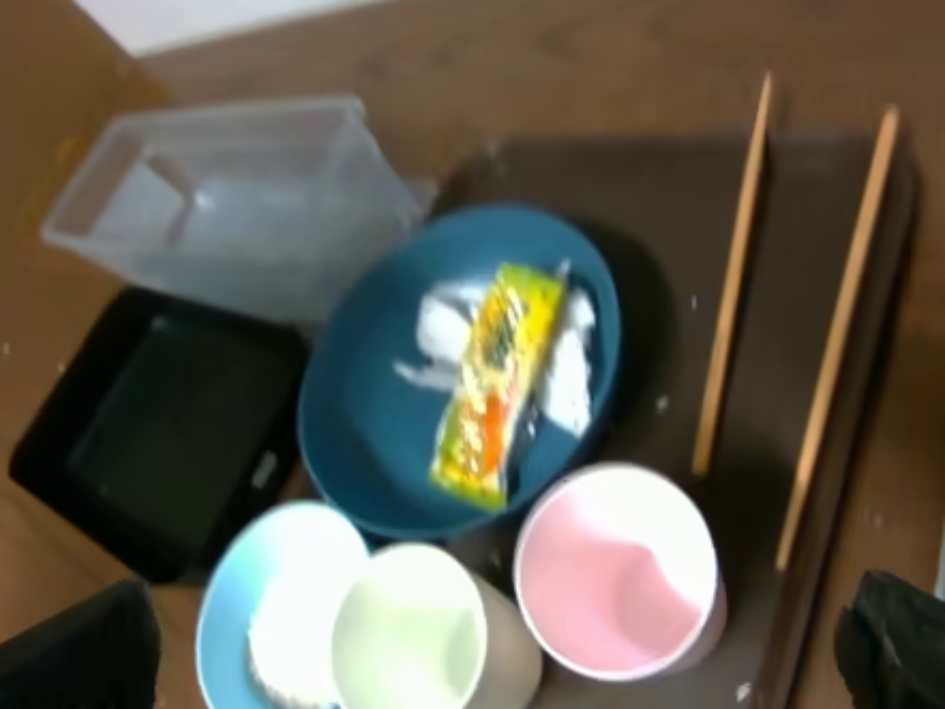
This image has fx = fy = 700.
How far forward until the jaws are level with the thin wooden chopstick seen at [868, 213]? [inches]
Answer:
10.8 inches.
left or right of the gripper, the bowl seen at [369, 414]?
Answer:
Left.
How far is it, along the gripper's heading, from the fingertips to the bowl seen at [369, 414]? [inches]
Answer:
12.4 inches.
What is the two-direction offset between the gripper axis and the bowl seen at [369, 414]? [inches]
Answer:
3.0 inches left and 5.0 inches down.
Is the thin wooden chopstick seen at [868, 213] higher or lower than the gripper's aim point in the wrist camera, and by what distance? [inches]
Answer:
0.2 inches up.
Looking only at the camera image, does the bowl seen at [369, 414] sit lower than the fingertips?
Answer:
No.
